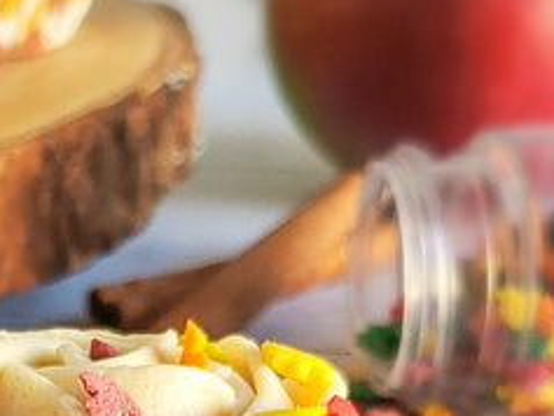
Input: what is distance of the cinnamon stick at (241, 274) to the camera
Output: ~46.0 cm
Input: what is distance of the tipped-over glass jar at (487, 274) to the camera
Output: ~42.7 cm
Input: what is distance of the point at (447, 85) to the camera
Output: ~51.9 cm
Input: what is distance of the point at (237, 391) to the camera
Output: ~33.3 cm
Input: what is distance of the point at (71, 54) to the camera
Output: ~50.8 cm
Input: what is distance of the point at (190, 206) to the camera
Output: ~53.7 cm
